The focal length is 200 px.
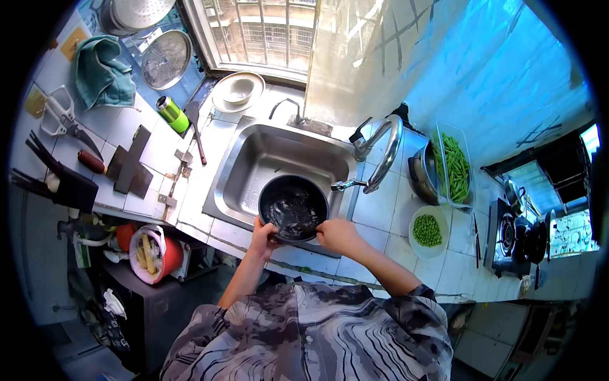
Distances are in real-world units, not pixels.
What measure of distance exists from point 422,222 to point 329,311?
50.0 cm

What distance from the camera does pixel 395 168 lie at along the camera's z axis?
0.704 metres

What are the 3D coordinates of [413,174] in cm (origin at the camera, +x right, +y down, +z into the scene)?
(34.4, -7.0, 57.3)

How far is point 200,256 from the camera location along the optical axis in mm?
937

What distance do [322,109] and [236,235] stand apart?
1.635 feet

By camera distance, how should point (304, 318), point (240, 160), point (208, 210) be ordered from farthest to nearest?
point (240, 160) > point (208, 210) > point (304, 318)

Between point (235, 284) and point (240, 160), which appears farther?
point (240, 160)

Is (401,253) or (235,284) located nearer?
(235,284)

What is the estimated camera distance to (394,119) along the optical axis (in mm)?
367

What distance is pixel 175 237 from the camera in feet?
2.249

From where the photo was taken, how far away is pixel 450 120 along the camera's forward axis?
1.708ft

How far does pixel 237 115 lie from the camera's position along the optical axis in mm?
700

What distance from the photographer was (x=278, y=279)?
631mm

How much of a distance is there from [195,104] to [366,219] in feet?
2.745

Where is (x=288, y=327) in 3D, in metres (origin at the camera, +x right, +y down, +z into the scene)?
(-0.031, 0.207, 0.257)

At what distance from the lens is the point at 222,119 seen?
27.46 inches

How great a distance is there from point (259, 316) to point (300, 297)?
0.093 meters

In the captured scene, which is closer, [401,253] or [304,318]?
[304,318]

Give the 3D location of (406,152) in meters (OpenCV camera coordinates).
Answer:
(0.408, -0.179, 0.725)

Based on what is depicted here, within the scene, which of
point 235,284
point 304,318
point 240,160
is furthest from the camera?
point 240,160

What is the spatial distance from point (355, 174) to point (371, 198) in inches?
4.04

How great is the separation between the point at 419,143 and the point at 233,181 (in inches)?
31.81

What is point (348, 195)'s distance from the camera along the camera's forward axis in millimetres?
666
